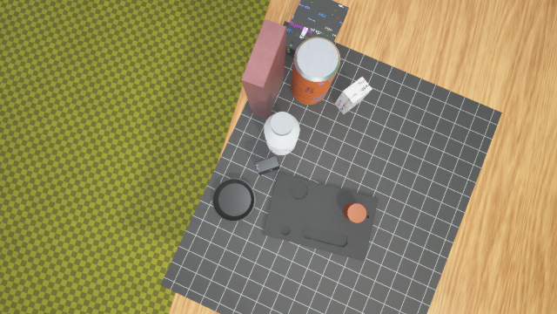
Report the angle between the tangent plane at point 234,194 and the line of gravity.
90 degrees
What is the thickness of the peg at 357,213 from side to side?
30 millimeters
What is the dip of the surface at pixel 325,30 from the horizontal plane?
0 degrees
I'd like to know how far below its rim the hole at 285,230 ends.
5 millimeters
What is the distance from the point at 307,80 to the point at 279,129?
90 millimeters
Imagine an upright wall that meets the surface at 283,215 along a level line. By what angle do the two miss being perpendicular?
0 degrees
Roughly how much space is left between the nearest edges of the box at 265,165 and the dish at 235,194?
24 millimeters
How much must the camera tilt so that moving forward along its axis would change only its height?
6 degrees
